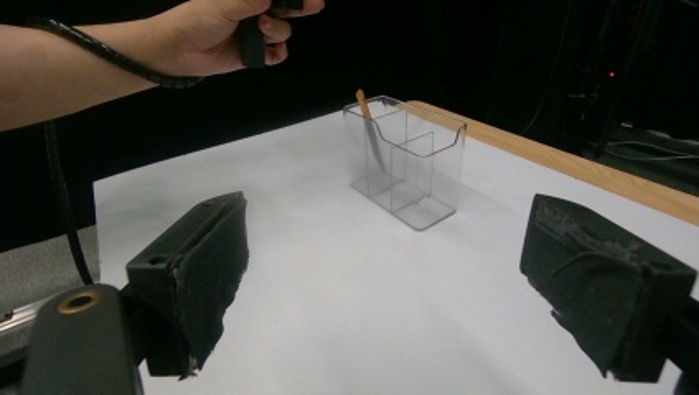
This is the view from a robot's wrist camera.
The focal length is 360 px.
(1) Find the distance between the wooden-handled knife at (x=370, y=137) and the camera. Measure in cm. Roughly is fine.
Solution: In this image, the depth of the wooden-handled knife at (x=370, y=137) is roughly 37 centimeters.
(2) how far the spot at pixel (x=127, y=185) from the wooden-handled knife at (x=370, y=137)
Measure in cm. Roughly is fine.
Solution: The vector from the spot at pixel (x=127, y=185) to the wooden-handled knife at (x=370, y=137) has a length of 36 centimeters.
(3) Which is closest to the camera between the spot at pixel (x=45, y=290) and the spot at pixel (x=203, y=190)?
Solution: Out of the spot at pixel (x=45, y=290) and the spot at pixel (x=203, y=190), closest to the camera is the spot at pixel (x=203, y=190).
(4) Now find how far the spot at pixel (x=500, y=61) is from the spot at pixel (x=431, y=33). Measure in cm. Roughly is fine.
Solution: A straight line from the spot at pixel (x=431, y=33) to the spot at pixel (x=500, y=61) would be 32 centimeters long.
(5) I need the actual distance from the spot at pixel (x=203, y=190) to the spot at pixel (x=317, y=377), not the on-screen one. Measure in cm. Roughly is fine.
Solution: The Euclidean distance from the spot at pixel (x=203, y=190) to the spot at pixel (x=317, y=377) measures 31 centimeters.
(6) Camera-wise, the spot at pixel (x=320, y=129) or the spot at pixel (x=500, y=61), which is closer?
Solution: Weighing the spot at pixel (x=320, y=129) against the spot at pixel (x=500, y=61) for camera distance, the nearer is the spot at pixel (x=320, y=129).
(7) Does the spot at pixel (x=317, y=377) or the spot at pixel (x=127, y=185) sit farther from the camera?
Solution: Out of the spot at pixel (x=317, y=377) and the spot at pixel (x=127, y=185), the one further from the camera is the spot at pixel (x=127, y=185).
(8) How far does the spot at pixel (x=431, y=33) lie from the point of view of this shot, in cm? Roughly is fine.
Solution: The photo places the spot at pixel (x=431, y=33) at a depth of 151 centimeters.
